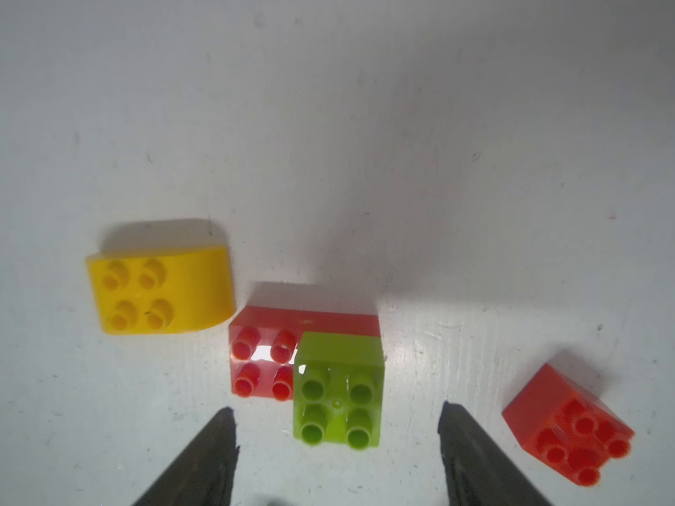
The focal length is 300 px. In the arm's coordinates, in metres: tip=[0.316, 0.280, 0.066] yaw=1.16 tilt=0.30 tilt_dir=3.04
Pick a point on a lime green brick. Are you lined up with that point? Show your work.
Lime green brick: pixel (338, 390)
Going straight down, the gripper lands at: (330, 392)
Error right in the image ≈ 0.002 m
Error up in the image ≈ 0.001 m
Image right, in the arm's axes = (cos(yaw), sin(yaw)) = (cos(1.16), sin(1.16)) = (0.399, 0.917)
Image up, in the arm's axes = (-sin(yaw), cos(yaw)) = (-0.917, 0.399)
Move = error right · image right + error up · image up = 0.002 · (0.399, 0.917) + 0.001 · (-0.917, 0.399) = (0.000, 0.002) m
Goal = tip + move = (0.316, 0.280) + (0.000, 0.002) = (0.316, 0.282) m
Length of the move = √(0.000² + 0.002²) = 0.002 m
Lined up (within 0.02 m)? 0.002 < 0.02, so yes
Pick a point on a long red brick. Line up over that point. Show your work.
Long red brick: pixel (264, 359)
Going straight down, the gripper lands at: (330, 392)
Error right in the image ≈ -0.030 m
Error up in the image ≈ 0.000 m
Image right, in the arm's axes = (cos(yaw), sin(yaw)) = (cos(1.16), sin(1.16)) = (0.399, 0.917)
Image up, in the arm's axes = (-sin(yaw), cos(yaw)) = (-0.917, 0.399)
Move = error right · image right + error up · image up = -0.030 · (0.399, 0.917) + 0.000 · (-0.917, 0.399) = (-0.012, -0.028) m
Goal = tip + move = (0.316, 0.280) + (-0.012, -0.028) = (0.304, 0.252) m
Length of the move = √((-0.012)² + (-0.028)²) = 0.030 m
Already lined up (within 0.02 m)? 0.030 ≥ 0.02, so no
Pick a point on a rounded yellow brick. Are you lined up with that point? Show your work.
Rounded yellow brick: pixel (159, 290)
Going straight down, the gripper lands at: (330, 392)
Error right in the image ≈ -0.073 m
Error up in the image ≈ 0.027 m
Image right, in the arm's axes = (cos(yaw), sin(yaw)) = (cos(1.16), sin(1.16)) = (0.399, 0.917)
Image up, in the arm's axes = (-sin(yaw), cos(yaw)) = (-0.917, 0.399)
Move = error right · image right + error up · image up = -0.073 · (0.399, 0.917) + 0.027 · (-0.917, 0.399) = (-0.054, -0.056) m
Goal = tip + move = (0.316, 0.280) + (-0.054, -0.056) = (0.262, 0.224) m
Length of the move = √((-0.054)² + (-0.056)²) = 0.078 m
Lined up (within 0.02 m)? 0.078 ≥ 0.02, so no
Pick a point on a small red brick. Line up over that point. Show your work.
Small red brick: pixel (567, 434)
Going straight down, the gripper lands at: (330, 392)
Error right in the image ≈ 0.097 m
Error up in the image ≈ -0.028 m
Image right, in the arm's axes = (cos(yaw), sin(yaw)) = (cos(1.16), sin(1.16)) = (0.399, 0.917)
Image up, in the arm's axes = (-sin(yaw), cos(yaw)) = (-0.917, 0.399)
Move = error right · image right + error up · image up = 0.097 · (0.399, 0.917) + (-0.028) · (-0.917, 0.399) = (0.064, 0.078) m
Goal = tip + move = (0.316, 0.280) + (0.064, 0.078) = (0.380, 0.358) m
Length of the move = √(0.064² + 0.078²) = 0.101 m
Already lined up (within 0.02 m)? 0.101 ≥ 0.02, so no
